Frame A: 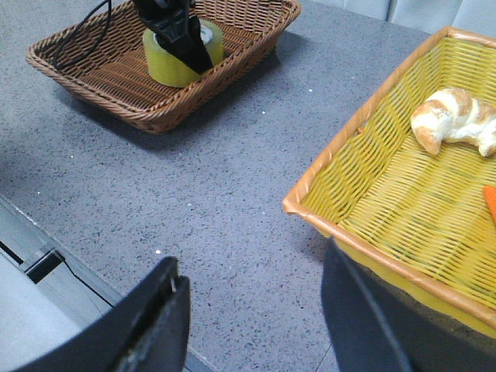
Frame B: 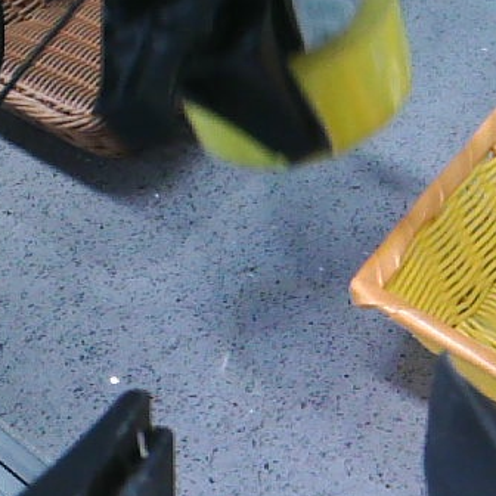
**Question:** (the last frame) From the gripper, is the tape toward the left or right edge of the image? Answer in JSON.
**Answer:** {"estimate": "right"}

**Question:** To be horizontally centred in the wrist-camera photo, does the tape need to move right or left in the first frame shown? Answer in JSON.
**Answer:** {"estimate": "right"}

